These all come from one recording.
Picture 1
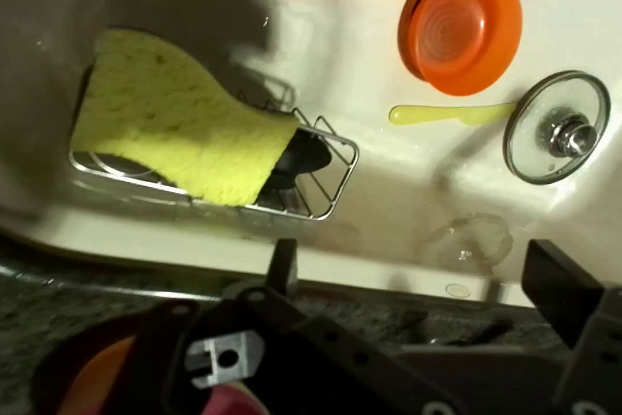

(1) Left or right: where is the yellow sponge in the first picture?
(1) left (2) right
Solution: (1)
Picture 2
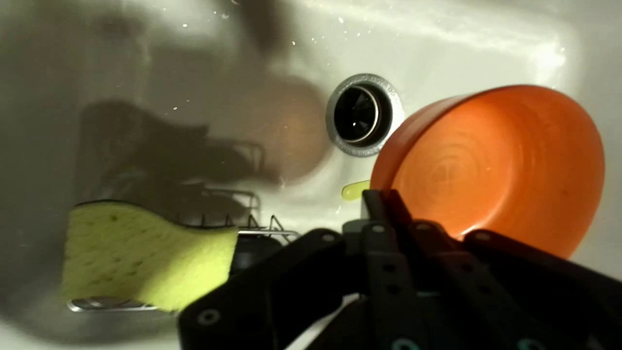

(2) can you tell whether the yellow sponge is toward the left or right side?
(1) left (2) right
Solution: (1)
